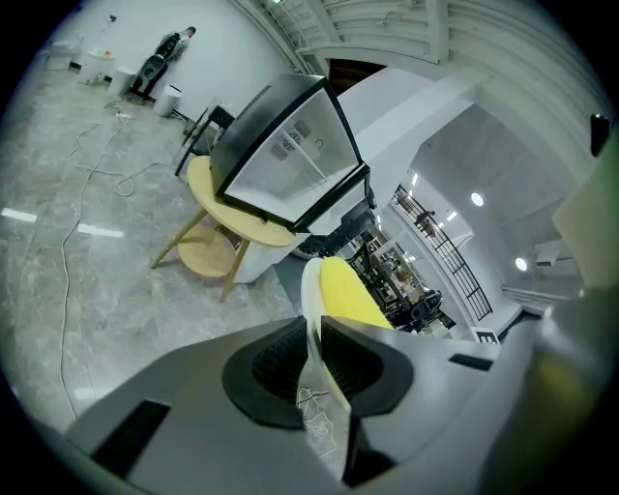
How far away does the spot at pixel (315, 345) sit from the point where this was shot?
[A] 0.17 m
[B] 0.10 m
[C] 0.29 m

B

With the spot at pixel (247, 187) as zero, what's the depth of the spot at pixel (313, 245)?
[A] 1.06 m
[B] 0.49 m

A

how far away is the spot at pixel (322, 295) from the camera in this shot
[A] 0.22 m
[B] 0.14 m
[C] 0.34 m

B

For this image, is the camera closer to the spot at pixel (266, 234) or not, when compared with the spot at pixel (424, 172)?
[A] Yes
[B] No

A

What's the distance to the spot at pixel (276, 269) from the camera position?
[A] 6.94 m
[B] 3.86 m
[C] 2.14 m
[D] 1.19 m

D

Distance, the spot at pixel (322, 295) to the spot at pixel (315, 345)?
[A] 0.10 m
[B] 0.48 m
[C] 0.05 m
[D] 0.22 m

C

